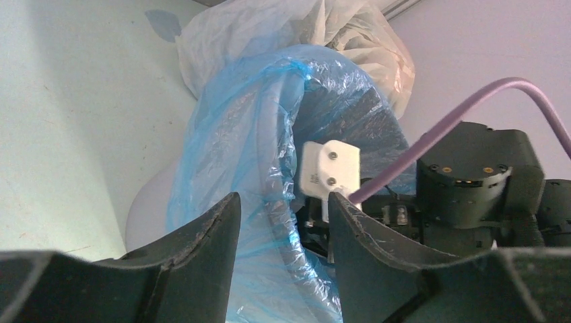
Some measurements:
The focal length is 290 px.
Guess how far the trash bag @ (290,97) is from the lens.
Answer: 17cm
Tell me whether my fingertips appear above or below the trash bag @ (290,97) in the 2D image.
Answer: below
